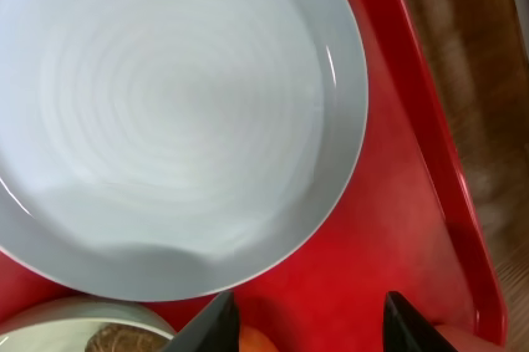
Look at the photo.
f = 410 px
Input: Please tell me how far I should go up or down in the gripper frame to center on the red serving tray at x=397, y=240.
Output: Down: 3.4 inches.
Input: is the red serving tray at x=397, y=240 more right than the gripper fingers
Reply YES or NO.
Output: YES.
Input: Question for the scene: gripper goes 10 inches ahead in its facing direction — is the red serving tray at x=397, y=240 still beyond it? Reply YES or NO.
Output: NO.
